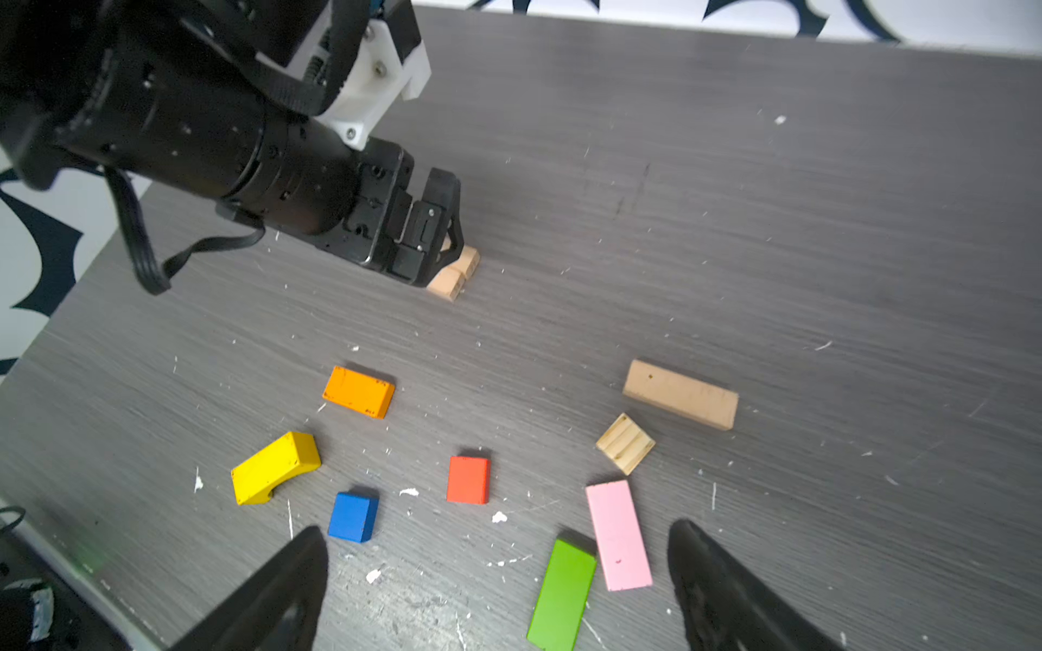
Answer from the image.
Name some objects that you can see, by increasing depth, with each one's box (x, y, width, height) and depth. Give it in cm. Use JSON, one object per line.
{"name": "green block", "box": [527, 539, 70, 112], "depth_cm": 23.6}
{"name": "pink block", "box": [586, 480, 66, 111], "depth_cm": 23.8}
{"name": "rectangular wooden block", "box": [624, 360, 115, 71], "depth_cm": 26.0}
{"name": "rectangular wooden block", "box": [596, 413, 59, 62], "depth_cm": 26.2}
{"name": "orange block", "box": [447, 456, 43, 49], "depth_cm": 27.3}
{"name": "blue cube", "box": [328, 493, 51, 50], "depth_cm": 27.9}
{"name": "rectangular wooden block", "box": [231, 432, 90, 73], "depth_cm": 29.2}
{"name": "orange block", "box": [323, 367, 72, 52], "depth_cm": 31.1}

